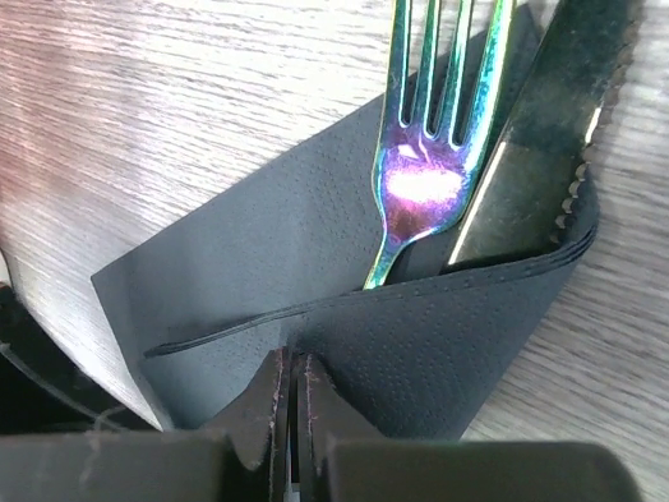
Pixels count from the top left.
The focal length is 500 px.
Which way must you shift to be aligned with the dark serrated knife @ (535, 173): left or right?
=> right
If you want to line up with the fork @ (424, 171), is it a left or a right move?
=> right
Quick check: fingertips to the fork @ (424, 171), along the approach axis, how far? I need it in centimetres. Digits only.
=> 0.5
